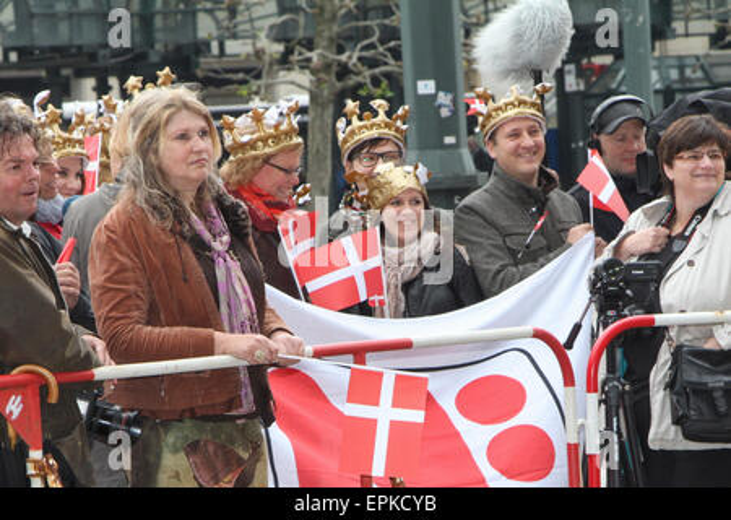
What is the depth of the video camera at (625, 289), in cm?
1018.0
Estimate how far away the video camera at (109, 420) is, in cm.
881.2
